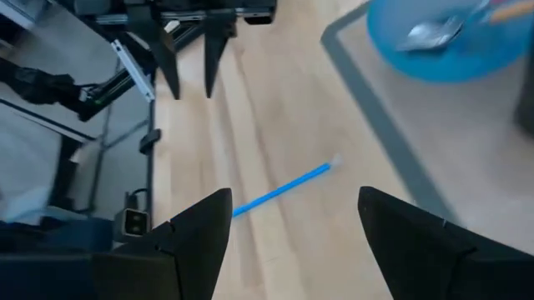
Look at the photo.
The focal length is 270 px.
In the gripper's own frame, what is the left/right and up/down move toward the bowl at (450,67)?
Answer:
Right by 16.9cm, up by 4.2cm
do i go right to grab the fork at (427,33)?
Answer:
Yes
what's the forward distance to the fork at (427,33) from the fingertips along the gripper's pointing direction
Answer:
25.8cm
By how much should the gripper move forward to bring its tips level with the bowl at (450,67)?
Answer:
18.0cm
